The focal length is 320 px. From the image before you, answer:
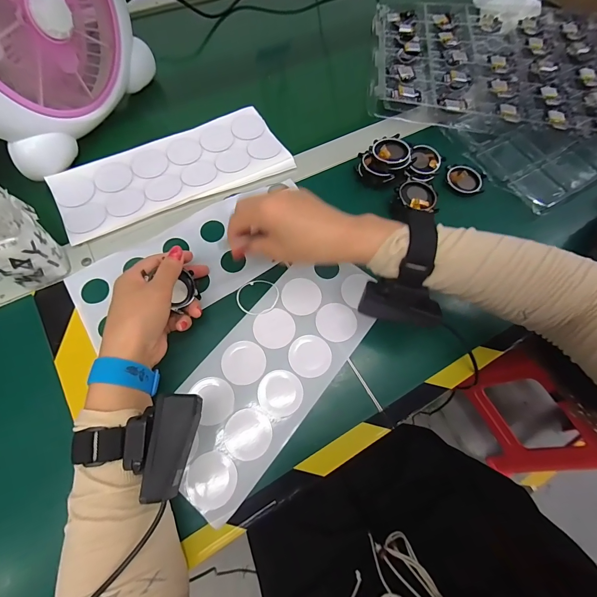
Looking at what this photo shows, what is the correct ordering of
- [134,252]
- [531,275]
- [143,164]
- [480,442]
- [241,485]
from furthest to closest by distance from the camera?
[480,442] → [143,164] → [134,252] → [241,485] → [531,275]

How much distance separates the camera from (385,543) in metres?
0.371

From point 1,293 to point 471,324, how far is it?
524mm

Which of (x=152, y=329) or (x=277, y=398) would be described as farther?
(x=277, y=398)

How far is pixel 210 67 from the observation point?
58.6 cm

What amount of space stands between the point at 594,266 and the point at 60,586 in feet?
1.428

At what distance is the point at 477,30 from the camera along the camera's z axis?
0.536 meters

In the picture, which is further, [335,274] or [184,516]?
[335,274]

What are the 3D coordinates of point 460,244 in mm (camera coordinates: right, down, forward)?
(130, -43, 257)

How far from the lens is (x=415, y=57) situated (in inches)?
19.34

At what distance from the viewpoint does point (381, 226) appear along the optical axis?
267mm

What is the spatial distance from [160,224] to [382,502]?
0.445 meters

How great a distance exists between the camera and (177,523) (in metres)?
0.257

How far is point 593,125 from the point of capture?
0.444 m

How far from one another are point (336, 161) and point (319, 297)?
0.610ft

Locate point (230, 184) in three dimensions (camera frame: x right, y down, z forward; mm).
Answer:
(-85, -142, 402)

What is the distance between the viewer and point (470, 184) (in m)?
0.422

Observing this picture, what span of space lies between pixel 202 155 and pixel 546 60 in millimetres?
551

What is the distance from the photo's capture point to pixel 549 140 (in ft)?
1.462

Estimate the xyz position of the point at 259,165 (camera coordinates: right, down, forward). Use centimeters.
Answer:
(-5.0, -17.1, 41.3)

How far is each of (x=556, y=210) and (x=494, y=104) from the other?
6.82 inches

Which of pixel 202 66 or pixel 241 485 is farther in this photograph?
pixel 202 66

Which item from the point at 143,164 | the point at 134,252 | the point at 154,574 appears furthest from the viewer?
the point at 143,164
